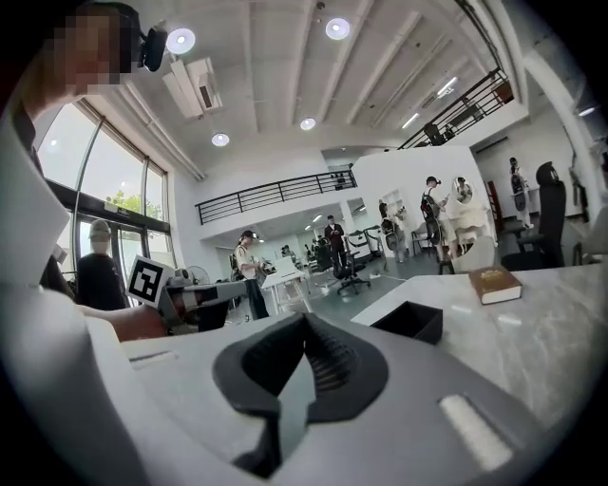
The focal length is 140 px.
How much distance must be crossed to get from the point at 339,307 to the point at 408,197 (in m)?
3.523

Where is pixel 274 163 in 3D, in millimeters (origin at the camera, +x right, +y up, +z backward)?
(-1203, 3072, -5132)

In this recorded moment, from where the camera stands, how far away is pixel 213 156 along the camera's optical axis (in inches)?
184.74

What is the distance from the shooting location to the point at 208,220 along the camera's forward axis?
178.49 inches

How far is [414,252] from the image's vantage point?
11.013 feet

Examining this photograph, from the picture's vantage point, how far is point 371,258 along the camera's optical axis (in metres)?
4.514

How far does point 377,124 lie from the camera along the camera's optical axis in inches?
231.16

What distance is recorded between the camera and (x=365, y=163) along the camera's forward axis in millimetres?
4623

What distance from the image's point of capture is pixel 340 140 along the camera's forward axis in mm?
5786

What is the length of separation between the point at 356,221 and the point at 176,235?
8.122 meters

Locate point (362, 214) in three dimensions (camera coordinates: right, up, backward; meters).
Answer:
(3.288, 1.550, -7.775)

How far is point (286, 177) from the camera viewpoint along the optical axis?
16.997 ft

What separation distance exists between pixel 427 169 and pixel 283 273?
4079 mm

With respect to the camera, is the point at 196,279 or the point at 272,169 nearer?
the point at 196,279

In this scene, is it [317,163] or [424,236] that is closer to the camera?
[424,236]

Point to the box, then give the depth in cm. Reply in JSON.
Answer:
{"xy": [408, 322], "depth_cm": 38.0}

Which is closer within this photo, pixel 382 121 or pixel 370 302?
pixel 370 302

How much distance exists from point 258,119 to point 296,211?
13.069 ft
